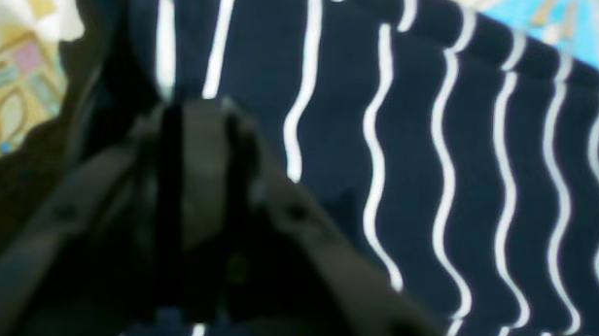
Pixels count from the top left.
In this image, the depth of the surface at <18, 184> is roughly 13.4 cm.
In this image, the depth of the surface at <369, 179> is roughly 17.9 cm.
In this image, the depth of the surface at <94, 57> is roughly 13.8 cm.
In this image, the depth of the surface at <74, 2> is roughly 13.3 cm.
